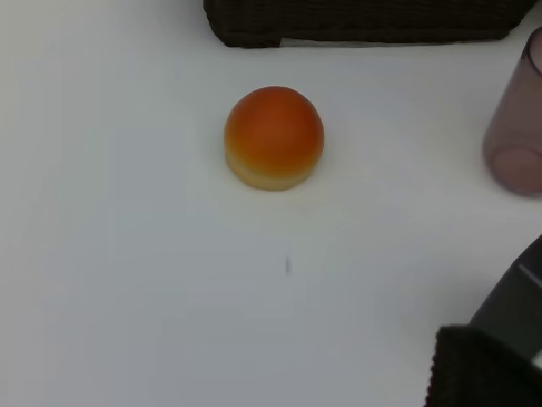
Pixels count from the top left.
Input: Depth of the cup from the viewer? Measure in inches. Roughly is fine. Answer in JSON.
Output: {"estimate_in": 16}
Input: Planning a pinch grasp: is the fruit narrower than the 3in finger gap? Answer in JSON.
Output: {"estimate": true}
Input: The fruit located at x=274, y=136 to the cup located at x=514, y=128, how far? Measure in inches. Roughly is fine. Answer in JSON.
Output: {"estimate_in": 6}
Input: From this vantage point, how far off is the fruit? Measure in inches. Roughly is fine. Answer in JSON.
Output: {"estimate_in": 17}
